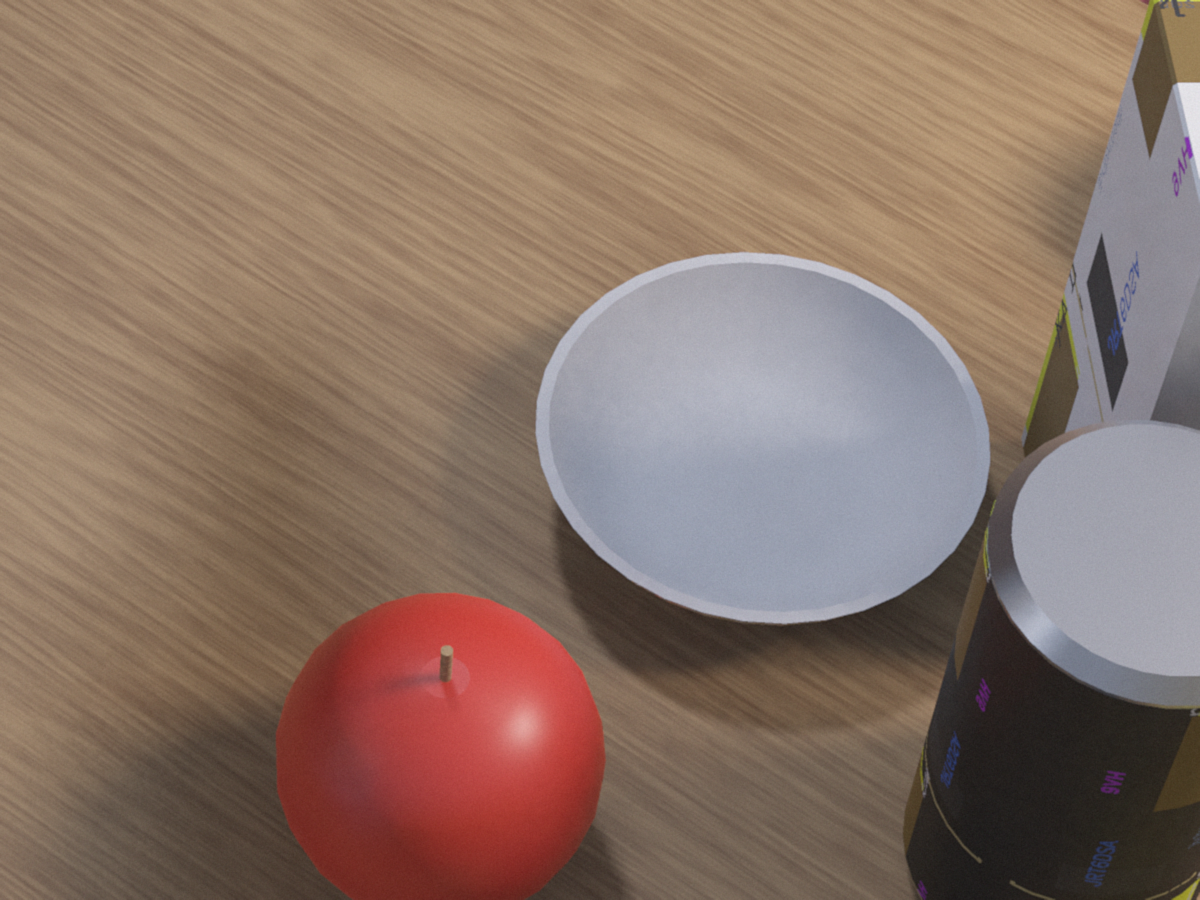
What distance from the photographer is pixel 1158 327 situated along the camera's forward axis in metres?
0.679

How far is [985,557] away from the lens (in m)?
0.644

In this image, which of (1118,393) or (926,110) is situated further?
(926,110)

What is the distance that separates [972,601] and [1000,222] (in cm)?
20.9

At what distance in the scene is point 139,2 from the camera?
868 mm

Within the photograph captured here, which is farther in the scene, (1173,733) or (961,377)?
(961,377)

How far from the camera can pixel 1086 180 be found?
855 millimetres

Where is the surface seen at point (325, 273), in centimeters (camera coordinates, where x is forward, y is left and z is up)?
(82.0, 6.7, 4.3)

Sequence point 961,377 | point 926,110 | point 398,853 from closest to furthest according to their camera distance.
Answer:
1. point 398,853
2. point 961,377
3. point 926,110

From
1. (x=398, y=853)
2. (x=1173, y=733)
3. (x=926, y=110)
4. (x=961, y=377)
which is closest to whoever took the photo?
(x=1173, y=733)

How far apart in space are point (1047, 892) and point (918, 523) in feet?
0.380

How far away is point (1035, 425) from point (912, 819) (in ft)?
0.375

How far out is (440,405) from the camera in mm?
799

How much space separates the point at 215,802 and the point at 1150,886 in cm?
20.3

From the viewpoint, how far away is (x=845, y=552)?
30.61 inches

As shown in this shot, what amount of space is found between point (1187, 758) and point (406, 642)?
16.0 cm

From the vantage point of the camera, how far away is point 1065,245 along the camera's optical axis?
0.842m

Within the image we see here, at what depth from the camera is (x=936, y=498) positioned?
77.6cm

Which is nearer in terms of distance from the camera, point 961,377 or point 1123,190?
point 1123,190

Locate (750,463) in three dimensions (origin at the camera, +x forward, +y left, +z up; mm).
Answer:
(791, -36, -3)

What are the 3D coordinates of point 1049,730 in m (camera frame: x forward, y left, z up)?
(0.644, -0.086, -0.054)

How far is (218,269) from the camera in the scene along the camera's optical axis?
32.22 inches

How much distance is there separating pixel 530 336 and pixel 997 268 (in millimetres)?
119
